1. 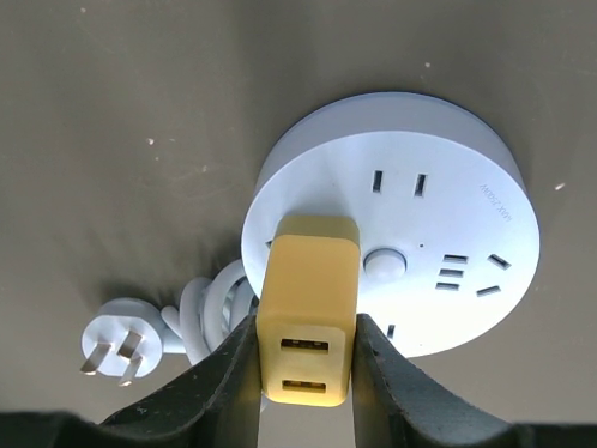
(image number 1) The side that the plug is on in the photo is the left.
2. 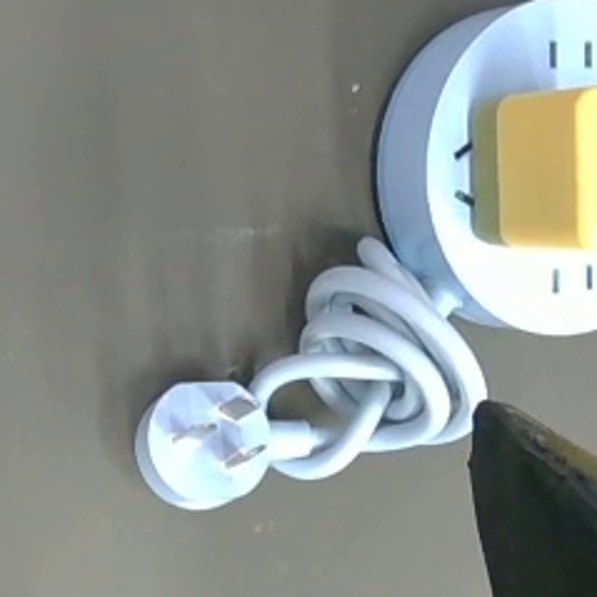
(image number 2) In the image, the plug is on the left.
